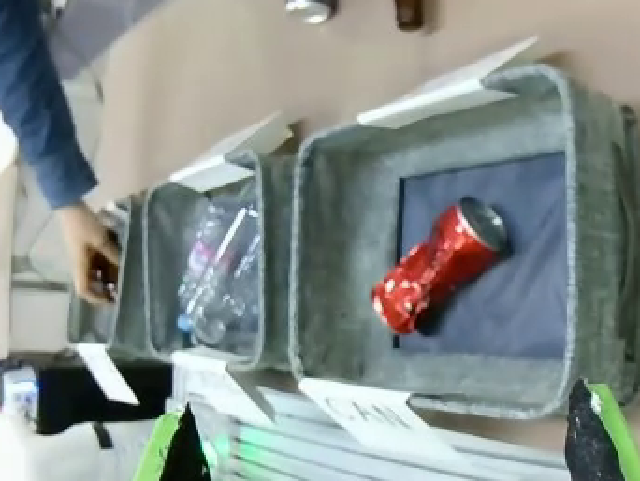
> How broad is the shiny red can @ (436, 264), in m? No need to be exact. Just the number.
0.05
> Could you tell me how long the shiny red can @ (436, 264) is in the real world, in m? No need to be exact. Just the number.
0.13
